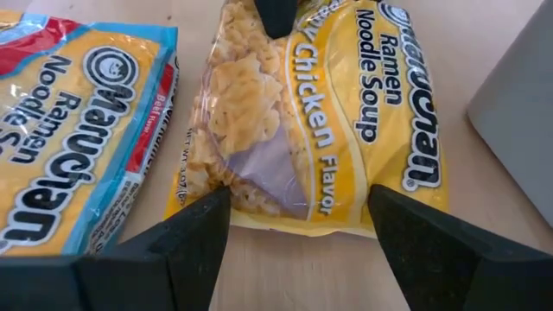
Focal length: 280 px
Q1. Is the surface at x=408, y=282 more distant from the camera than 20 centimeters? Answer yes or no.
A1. No.

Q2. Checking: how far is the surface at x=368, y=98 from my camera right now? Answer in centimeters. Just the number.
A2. 11.1

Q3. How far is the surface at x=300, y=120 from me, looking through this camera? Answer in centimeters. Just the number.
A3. 10.8

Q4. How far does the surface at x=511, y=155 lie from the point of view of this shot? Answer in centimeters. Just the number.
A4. 13.0

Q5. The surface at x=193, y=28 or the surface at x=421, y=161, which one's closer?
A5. surface at x=421, y=161

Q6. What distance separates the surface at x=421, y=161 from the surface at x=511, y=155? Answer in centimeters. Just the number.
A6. 5.9

